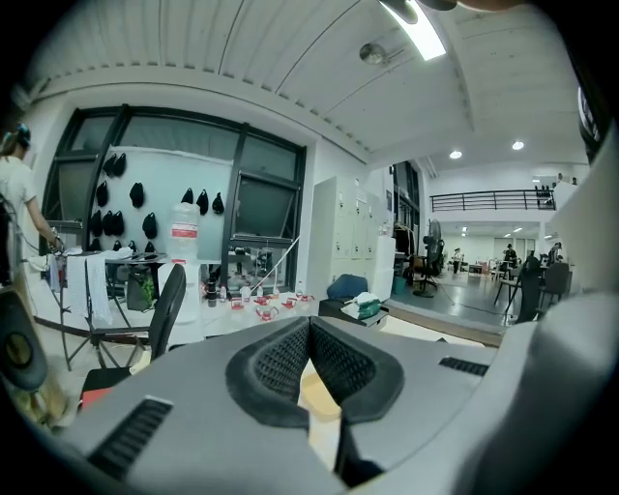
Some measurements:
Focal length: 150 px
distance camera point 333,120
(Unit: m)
1.99m.

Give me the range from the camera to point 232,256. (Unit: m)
1.89m.

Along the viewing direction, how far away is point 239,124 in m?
1.70m.

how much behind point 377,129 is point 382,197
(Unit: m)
1.29m.

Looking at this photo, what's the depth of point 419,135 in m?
1.90m.

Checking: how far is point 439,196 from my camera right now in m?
5.66m.

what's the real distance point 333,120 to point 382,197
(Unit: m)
2.14m.

